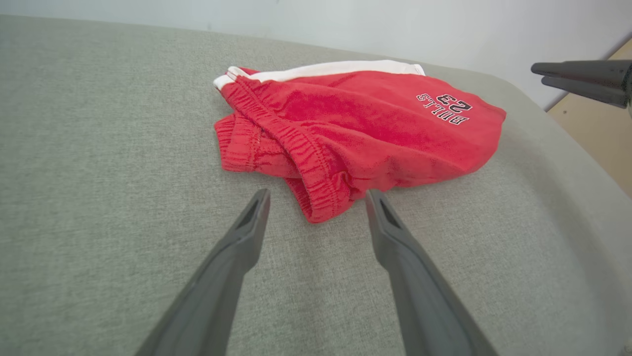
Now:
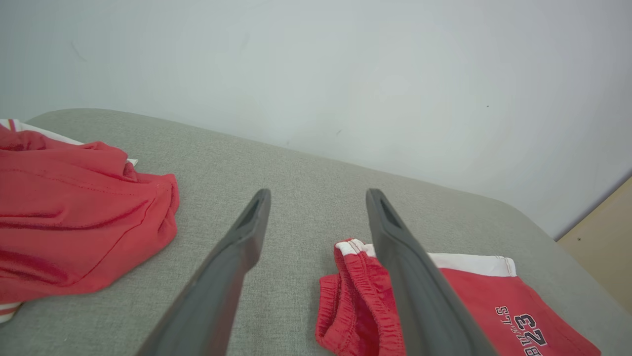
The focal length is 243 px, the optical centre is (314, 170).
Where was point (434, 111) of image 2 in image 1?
out of view
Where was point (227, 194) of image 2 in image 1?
[57, 116]
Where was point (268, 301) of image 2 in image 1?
[123, 295]
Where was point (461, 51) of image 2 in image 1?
out of view
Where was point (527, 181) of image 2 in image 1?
[518, 46]
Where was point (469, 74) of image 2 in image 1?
out of view
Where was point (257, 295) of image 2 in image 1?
[102, 289]
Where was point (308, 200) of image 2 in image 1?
[214, 102]
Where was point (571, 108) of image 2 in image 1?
out of view
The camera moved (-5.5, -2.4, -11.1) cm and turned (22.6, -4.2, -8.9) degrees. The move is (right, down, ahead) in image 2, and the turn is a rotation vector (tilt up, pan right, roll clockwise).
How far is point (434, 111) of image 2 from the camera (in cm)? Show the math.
Same point in image 1: out of view, so can't triangulate
Depth by eye ≈ 63.8 cm
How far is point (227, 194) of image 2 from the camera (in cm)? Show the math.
Same point in image 1: (57, 116)
Lens distortion: too large to triangulate
Depth by eye ≈ 28.4 cm
